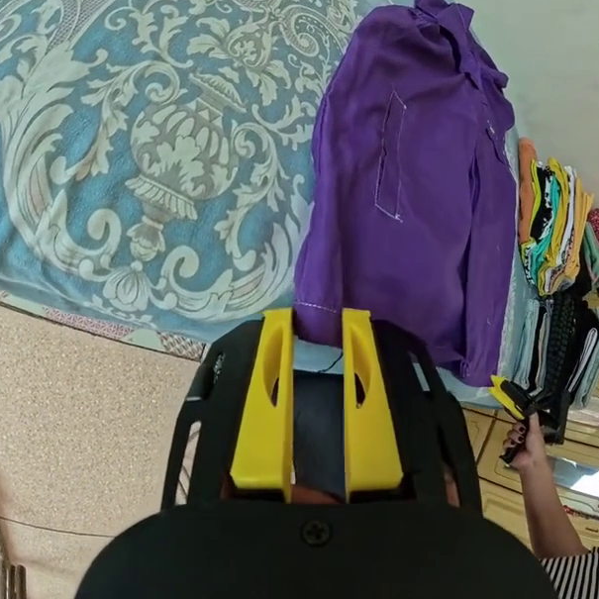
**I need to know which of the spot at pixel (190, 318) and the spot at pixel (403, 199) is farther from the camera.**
the spot at pixel (403, 199)

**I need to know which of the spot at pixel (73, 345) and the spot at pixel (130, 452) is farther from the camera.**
the spot at pixel (130, 452)

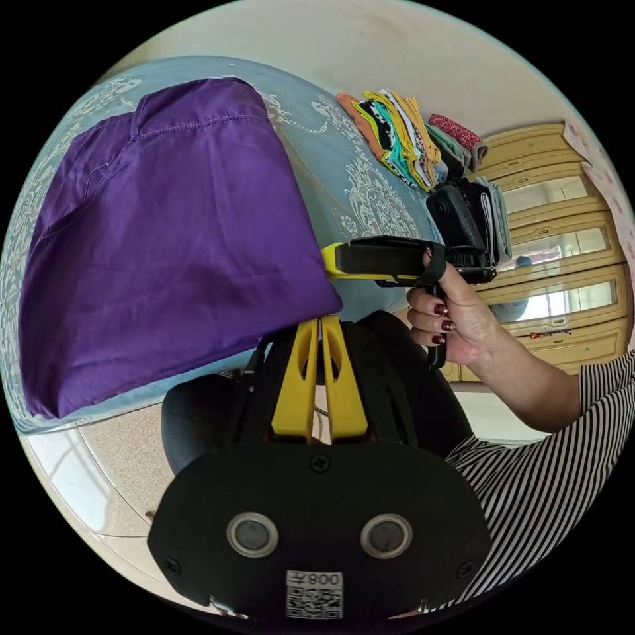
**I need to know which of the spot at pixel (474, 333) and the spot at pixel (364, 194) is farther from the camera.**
the spot at pixel (364, 194)

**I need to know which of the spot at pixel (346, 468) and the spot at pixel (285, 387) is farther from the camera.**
the spot at pixel (285, 387)

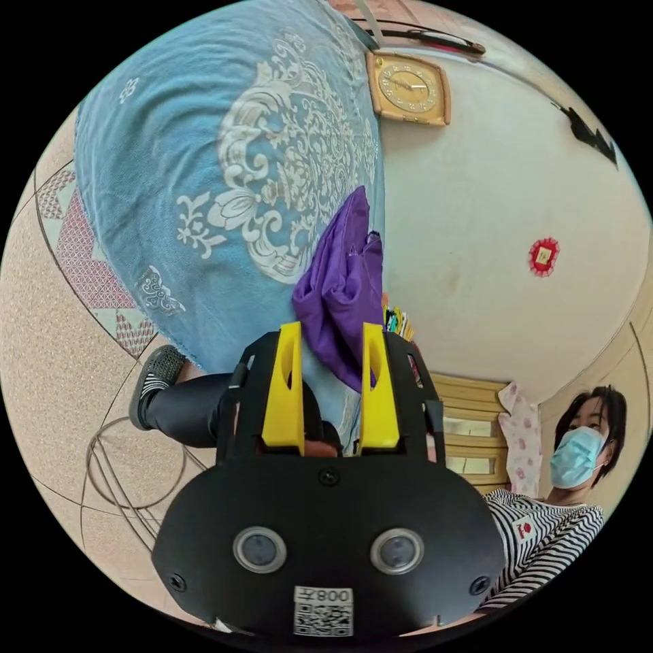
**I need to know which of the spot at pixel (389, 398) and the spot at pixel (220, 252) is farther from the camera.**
the spot at pixel (220, 252)

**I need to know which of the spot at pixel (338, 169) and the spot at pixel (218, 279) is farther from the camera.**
the spot at pixel (338, 169)

